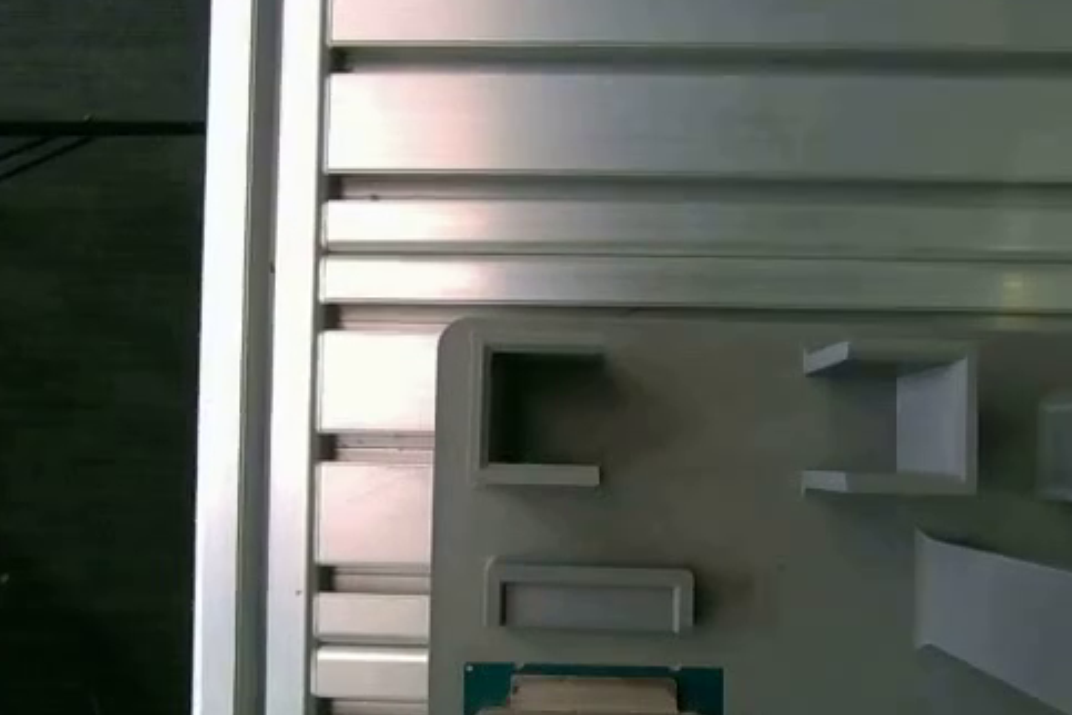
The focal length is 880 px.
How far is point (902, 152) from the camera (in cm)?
26.6
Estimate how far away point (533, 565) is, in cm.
25.0
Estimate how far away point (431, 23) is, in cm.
27.2
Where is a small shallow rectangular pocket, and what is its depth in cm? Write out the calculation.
Pixel: (589, 598)
Endpoints: (486, 593), (692, 601)
Span in pixels = sqrt((692 - 486)^2 + (601 - 593)^2) = 206 px
Physical span: about 5.8 cm
Distance from the camera = focal length * physical span / span in pixels = 880 * 5.8 / 206 = 24.8 cm
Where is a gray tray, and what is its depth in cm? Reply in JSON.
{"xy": [808, 602], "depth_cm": 25.5}
